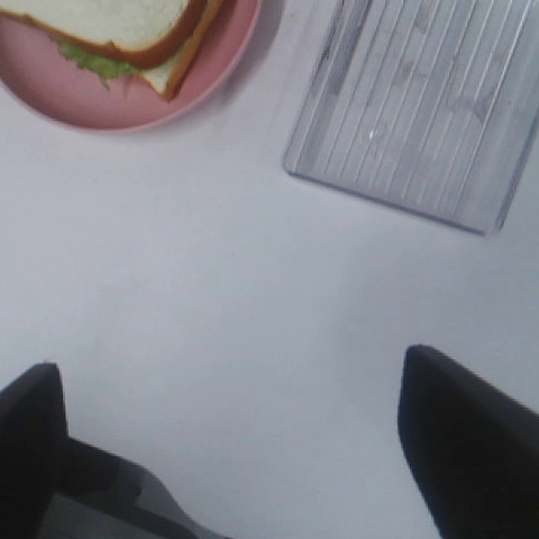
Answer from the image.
- the bread slice located at column 139, row 33 left/right of gripper: Left.
- the bread slice located at column 139, row 33 up/down from approach axis (gripper frame): Up: 7.3 centimetres.
- TCP approach offset of the bread slice located at column 139, row 33: 26.2 centimetres.
